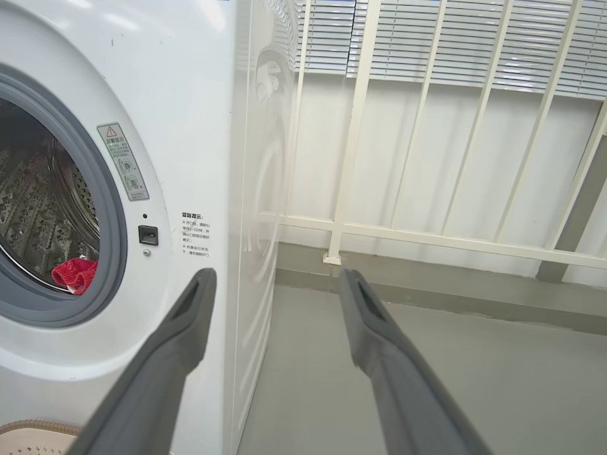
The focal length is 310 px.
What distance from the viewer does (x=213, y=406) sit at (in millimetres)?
381

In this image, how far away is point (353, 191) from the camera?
1.24 meters

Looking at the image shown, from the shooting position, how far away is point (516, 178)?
1.16 metres

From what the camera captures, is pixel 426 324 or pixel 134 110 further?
pixel 426 324

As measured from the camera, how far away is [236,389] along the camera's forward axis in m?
0.45

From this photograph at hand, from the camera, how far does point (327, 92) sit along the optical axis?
1.11m

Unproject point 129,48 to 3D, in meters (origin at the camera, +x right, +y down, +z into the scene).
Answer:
(-0.152, -0.157, 0.251)

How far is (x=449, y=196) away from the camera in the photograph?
123.9cm

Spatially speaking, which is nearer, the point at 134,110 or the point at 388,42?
the point at 134,110

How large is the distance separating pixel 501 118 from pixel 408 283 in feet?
2.15

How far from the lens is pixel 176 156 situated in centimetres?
28.0

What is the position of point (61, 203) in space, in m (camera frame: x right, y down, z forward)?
(-0.546, -0.054, 0.635)

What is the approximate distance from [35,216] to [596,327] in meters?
1.67

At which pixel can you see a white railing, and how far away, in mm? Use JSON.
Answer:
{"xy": [432, 240], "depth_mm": 1160}

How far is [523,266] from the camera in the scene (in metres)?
1.34

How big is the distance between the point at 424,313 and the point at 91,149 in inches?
43.38

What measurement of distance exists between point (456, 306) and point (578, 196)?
1.941ft

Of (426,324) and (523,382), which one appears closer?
(523,382)
